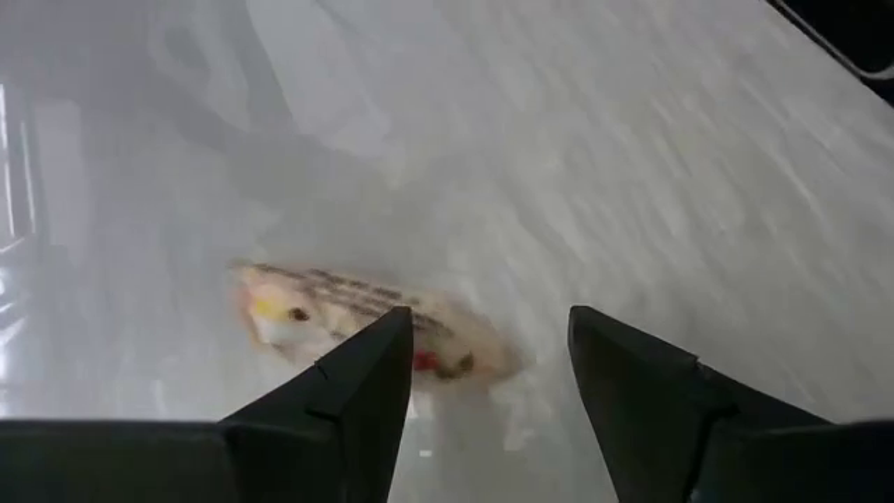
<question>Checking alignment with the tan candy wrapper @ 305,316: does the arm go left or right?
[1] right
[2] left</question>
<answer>[2]</answer>
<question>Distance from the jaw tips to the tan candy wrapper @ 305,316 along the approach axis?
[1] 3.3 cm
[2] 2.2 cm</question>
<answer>[2]</answer>
